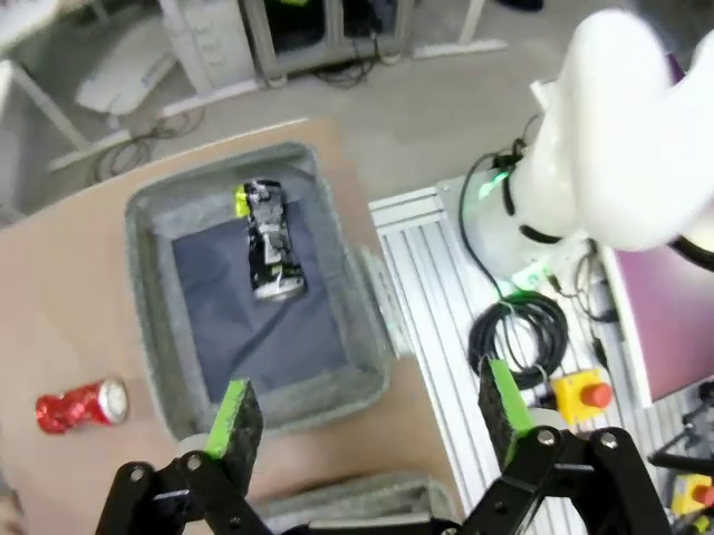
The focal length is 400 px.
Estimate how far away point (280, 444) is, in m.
0.41
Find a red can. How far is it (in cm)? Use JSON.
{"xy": [81, 406], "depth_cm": 36.7}
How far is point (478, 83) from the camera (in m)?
1.67
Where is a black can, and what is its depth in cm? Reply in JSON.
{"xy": [268, 240], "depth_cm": 41.3}
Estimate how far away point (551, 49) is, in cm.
177.8
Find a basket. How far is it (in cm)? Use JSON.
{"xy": [145, 312], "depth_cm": 37.0}
